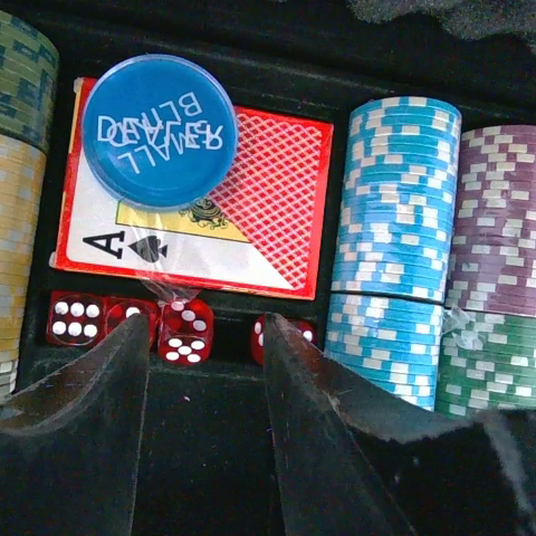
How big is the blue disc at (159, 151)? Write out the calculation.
True size: about 5.0 cm
Edge pixels: (159, 55), (159, 210)
Apparent size = 210 - 55 = 155 px
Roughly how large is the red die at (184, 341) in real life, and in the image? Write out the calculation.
True size: about 2.2 cm
Edge pixels: (182, 365), (190, 300)
Apparent size = sqrt((190 - 182)^2 + (365 - 300)^2) = 65 px
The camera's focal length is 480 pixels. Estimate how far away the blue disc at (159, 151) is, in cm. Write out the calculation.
Distance = focal length * true size / apparent size = 480 * 5.0 / 155 = 15.5 cm
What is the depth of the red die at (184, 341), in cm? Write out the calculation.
Distance = focal length * true size / apparent size = 480 * 2.2 / 65 = 16.2 cm
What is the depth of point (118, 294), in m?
0.166
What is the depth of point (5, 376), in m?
0.148
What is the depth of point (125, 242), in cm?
16.2
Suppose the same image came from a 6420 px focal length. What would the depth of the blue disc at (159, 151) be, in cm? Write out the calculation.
Distance = focal length * true size / apparent size = 6420 * 5.0 / 155 = 207.1 cm
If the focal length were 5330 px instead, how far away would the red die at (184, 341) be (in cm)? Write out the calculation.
Distance = focal length * true size / apparent size = 5330 * 2.2 / 65 = 180.4 cm
